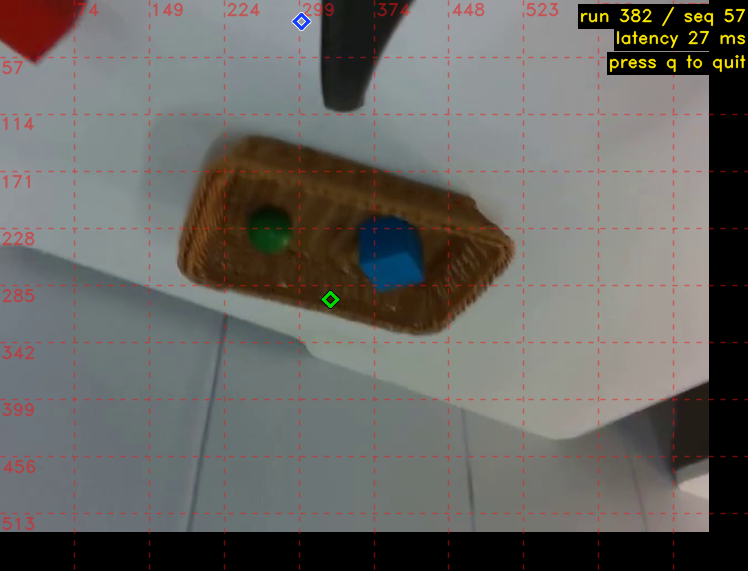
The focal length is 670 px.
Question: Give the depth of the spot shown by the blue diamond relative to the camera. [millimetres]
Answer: 509

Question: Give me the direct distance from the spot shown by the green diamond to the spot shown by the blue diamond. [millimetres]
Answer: 301

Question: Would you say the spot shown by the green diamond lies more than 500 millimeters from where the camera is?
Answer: yes

